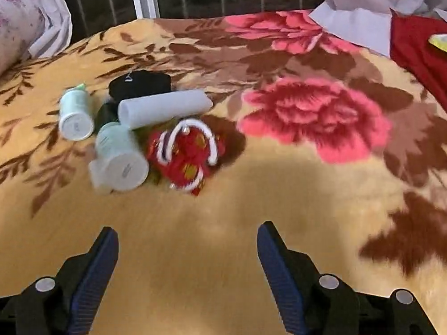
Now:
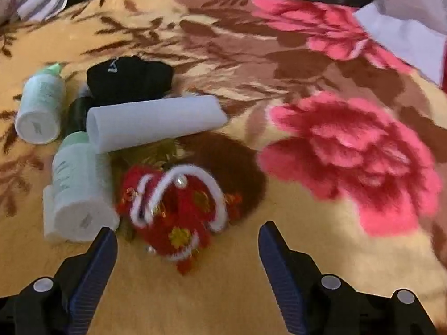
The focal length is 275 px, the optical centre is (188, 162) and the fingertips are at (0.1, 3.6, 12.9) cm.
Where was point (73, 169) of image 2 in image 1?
[113, 139]
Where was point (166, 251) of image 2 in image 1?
[182, 184]
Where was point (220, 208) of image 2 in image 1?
[212, 146]
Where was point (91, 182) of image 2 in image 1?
[128, 144]
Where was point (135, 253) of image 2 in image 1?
[160, 191]
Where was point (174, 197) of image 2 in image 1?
[182, 141]
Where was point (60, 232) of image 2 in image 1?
[108, 182]
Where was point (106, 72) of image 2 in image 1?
[124, 82]
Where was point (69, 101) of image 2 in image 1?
[97, 108]
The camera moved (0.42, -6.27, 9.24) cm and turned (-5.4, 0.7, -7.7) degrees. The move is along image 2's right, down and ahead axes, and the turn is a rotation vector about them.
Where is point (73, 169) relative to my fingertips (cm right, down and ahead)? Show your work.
Match in image 1: (113, 139)
Lens distortion: small
Corrected for the turn = (113, 139) rotated by (5.4, -0.7, 7.7) degrees = (114, 102)
Disparity in y = 102 - 169 = -67 px
Pixels from centre = 102 - 162 = -60 px
Depth = (focal length · move down - pixels from centre · move ahead) / disparity = (275 · (-6.27) - (-60) · 9.24) / (-67) = (-1724.25 - (-554.4)) / (-67) = -1169.85 / (-67) = 17.5 cm
Right of the camera ≈ -7.8 cm
Down from the camera ≈ 0.5 cm
From the fingertips = (right, down, depth) - fingertips = (-7.8, 0.5, 17.5) - (0.1, 3.6, 12.9) = (-7.9, -3.1, 4.6) cm
Would the fingertips close on that exact spot? no
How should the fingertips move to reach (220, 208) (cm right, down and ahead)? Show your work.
Match in image 1: (212, 146)
Lens distortion: small
Corrected for the turn = (212, 146) rotated by (5.4, -0.7, 7.7) degrees = (213, 123)
Disparity in y = 123 - 208 = -85 px
Pixels from centre = 123 - 162 = -39 px
Depth = (focal length · move down - pixels from centre · move ahead) / disparity = (275 · (-6.27) - (-39) · 9.24) / (-85) = (-1724.25 - (-360.36)) / (-85) = -1363.89 / (-85) = 16.0 cm
Right of the camera = (x - centre x) · depth / focal length = (220 - 188) · 16.0 / 275 = 1.9 cm
Down from the camera = (y - centre y) · depth / focal length = (208 - 162) · 16.0 / 275 = 2.7 cm
From the fingertips = (right, down, depth) - fingertips = (1.9, 2.7, 16.0) - (0.1, 3.6, 12.9) = (1.8, -0.9, 3.1) cm
Would the fingertips close on that exact spot? no
